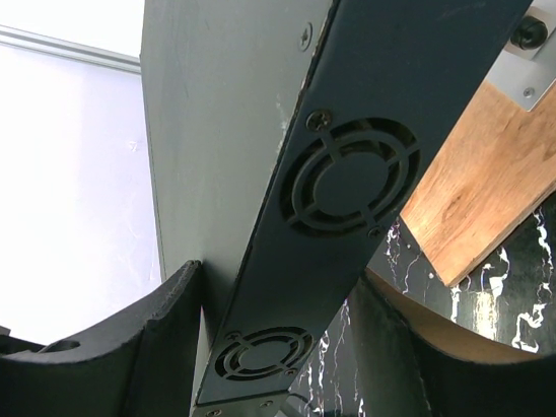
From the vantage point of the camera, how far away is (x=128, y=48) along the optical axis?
90.6 centimetres

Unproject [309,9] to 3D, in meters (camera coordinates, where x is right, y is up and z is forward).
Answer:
(0.006, 0.036, 0.073)

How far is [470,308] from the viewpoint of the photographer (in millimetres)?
388

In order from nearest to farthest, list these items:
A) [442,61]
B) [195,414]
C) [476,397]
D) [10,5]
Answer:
[476,397] < [442,61] < [195,414] < [10,5]

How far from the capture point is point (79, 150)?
88.3 centimetres

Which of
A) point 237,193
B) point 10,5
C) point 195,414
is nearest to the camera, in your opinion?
point 237,193

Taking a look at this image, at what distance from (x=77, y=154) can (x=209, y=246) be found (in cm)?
86.4

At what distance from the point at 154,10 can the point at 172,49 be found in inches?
5.46

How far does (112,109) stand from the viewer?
0.92 m

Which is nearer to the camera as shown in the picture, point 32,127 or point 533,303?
point 533,303

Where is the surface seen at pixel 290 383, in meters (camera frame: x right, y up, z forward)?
(0.005, -0.075, 0.169)

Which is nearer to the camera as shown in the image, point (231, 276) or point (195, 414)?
point (231, 276)

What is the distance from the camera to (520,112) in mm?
347

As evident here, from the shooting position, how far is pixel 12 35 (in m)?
0.82

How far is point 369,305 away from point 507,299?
31.1 cm

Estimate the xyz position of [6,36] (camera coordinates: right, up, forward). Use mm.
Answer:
(-559, 355, 823)

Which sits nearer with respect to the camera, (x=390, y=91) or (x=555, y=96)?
(x=390, y=91)

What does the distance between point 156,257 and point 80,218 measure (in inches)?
7.36

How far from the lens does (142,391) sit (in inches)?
3.01

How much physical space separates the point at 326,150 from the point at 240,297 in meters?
0.05

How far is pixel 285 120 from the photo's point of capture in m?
0.08

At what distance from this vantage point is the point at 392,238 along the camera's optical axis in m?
0.50

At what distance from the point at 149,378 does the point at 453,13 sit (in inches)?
3.61
